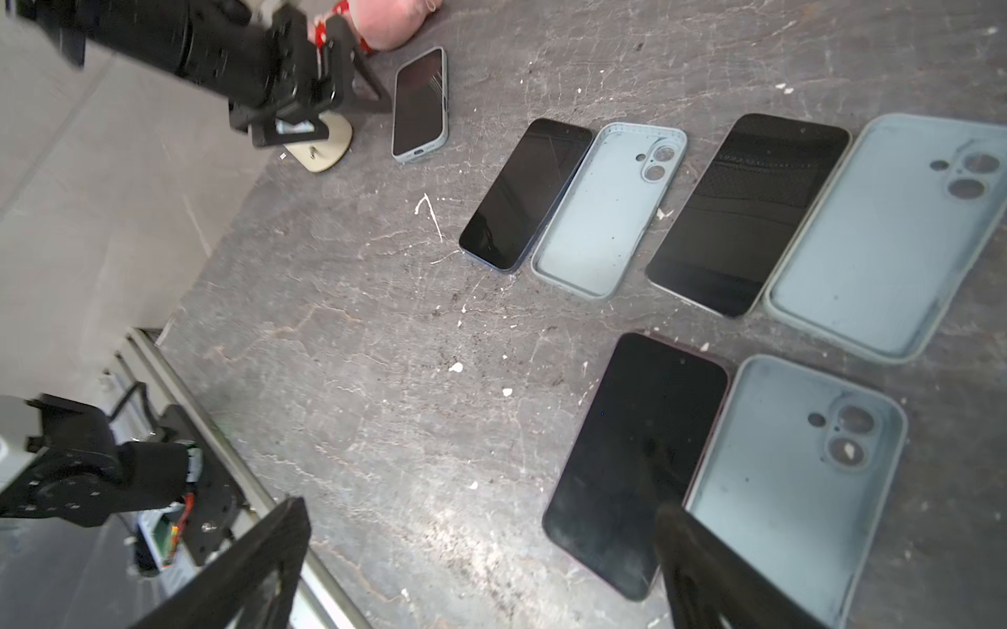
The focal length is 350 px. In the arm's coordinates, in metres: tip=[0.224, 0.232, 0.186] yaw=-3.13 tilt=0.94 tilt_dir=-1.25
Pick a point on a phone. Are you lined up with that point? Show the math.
Phone: at (721, 250)
Spot straight below the gripper: (576, 492)
Error right in the image ≈ 0.120 m
Error up in the image ≈ 0.146 m
Image right, in the arm's axes = (cos(yaw), sin(yaw)) = (cos(-3.13), sin(-3.13)) = (-1.000, -0.012)
Image up, in the arm's axes = (-sin(yaw), cos(yaw)) = (0.012, -1.000)
Move = error right × image right + error up × image up = 0.120 × (-1.000, -0.012) + 0.146 × (0.012, -1.000) = (-0.118, -0.147) m
Target = tip + move = (0.224, 0.232) + (-0.118, -0.147) = (0.106, 0.085) m
Length of the move = √((-0.118)² + (-0.147)²) = 0.189 m
Lined up (within 0.02 m)? 0.189 ≥ 0.02, so no
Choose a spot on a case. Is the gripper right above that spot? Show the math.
Case: at (606, 208)
Spot straight below the gripper: (576, 492)
Error right in the image ≈ 0.049 m
Error up in the image ≈ 0.206 m
Image right, in the arm's axes = (cos(yaw), sin(yaw)) = (cos(-3.13), sin(-3.13)) = (-1.000, -0.012)
Image up, in the arm's axes = (-sin(yaw), cos(yaw)) = (0.012, -1.000)
Move = error right × image right + error up × image up = 0.049 × (-1.000, -0.012) + 0.206 × (0.012, -1.000) = (-0.047, -0.207) m
Target = tip + move = (0.224, 0.232) + (-0.047, -0.207) = (0.177, 0.025) m
Length of the move = √((-0.047)² + (-0.207)²) = 0.212 m
Lined up (within 0.02 m)? 0.212 ≥ 0.02, so no
